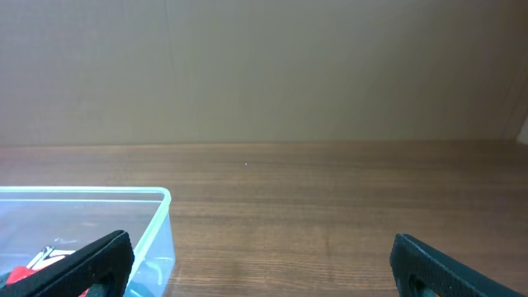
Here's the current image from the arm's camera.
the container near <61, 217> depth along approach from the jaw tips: 7.2 inches
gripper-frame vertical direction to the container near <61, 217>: down
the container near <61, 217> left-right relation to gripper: left
